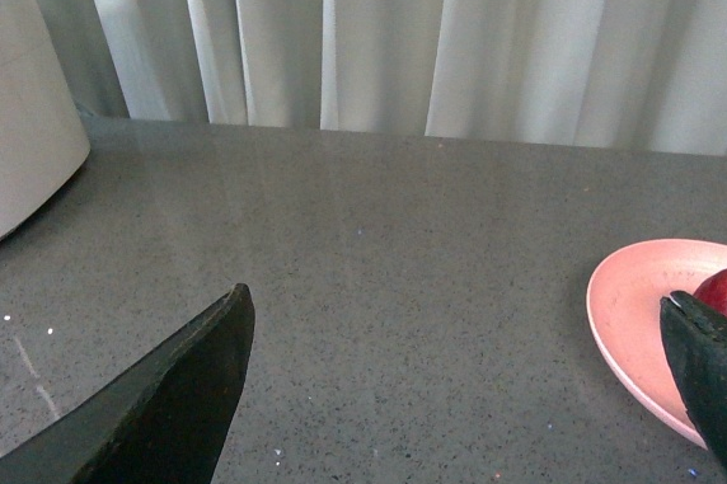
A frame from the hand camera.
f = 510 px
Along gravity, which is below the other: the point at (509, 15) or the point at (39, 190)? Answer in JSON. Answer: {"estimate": "point at (39, 190)"}
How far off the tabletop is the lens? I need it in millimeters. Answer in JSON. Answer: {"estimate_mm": 312}
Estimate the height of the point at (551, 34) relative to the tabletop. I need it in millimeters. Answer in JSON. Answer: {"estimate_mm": 154}
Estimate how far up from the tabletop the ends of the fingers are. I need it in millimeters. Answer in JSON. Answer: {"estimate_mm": 241}
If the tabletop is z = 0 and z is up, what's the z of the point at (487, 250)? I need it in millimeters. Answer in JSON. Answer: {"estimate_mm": 0}
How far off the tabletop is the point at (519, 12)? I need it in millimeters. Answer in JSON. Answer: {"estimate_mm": 178}
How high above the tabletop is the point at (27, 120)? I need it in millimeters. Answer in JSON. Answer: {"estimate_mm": 107}
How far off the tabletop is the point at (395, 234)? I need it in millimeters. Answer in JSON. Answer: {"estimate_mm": 0}
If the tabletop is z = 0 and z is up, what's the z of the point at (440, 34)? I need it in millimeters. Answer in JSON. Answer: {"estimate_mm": 153}
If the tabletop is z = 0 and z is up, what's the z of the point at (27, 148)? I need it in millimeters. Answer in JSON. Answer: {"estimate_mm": 81}
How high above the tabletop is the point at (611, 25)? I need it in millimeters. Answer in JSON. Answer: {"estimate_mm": 170}
